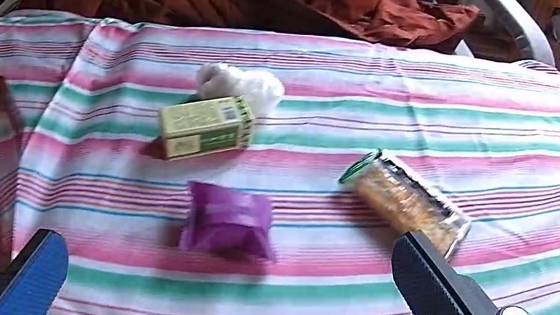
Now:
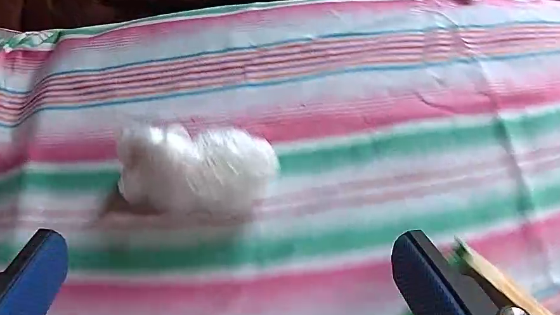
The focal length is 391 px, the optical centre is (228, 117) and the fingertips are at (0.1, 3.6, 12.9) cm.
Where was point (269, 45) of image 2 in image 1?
[280, 51]
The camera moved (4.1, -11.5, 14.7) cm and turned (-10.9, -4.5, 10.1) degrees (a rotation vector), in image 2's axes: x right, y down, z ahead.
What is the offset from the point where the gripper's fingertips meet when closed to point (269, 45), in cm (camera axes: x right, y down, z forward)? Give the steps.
Match in image 1: (280, 51)
Lens distortion: small
With the camera's turn undone = (280, 51) rotated by (10.9, 4.5, -10.1) degrees = (295, -42)
Parallax in y = -42 - 45 = -87 px
Pixels from centre = -42 - 117 = -159 px
Depth = (focal length * move down - pixels from centre * move ahead) / parallax = (391 * (-11.5) - (-159) * 14.7) / (-87) = (-4496.5 - (-2337.3)) / (-87) = -2159.2 / (-87) = 24.8 cm
Right of the camera = (x - centre x) * depth / focal length = (269 - 228) * 24.8 / 391 = 2.6 cm
Down from the camera = (y - centre y) * depth / focal length = (45 - 117) * 24.8 / 391 = -4.6 cm
Offset = (right, down, depth) - fingertips = (2.6, -4.6, 24.8) - (0.1, 3.6, 12.9) = (2.5, -8.2, 11.9) cm
Between the fingers? no
